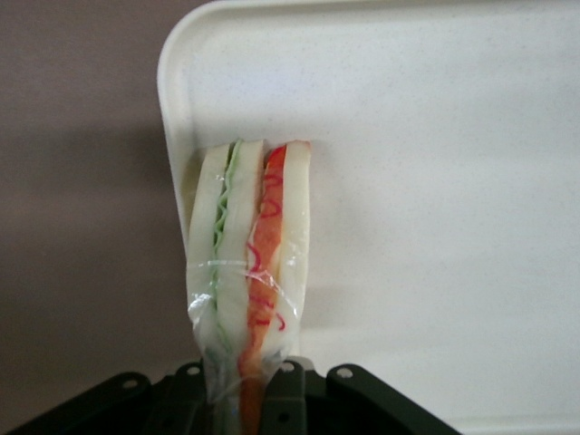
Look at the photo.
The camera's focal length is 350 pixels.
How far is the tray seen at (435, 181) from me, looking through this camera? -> approximately 7.1 inches
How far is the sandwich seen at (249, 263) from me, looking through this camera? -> approximately 5.3 inches
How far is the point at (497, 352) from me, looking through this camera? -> approximately 8.5 inches
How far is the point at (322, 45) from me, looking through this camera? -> approximately 6.3 inches
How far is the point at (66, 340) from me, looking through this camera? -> approximately 8.5 inches
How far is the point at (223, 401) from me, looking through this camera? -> approximately 4.5 inches
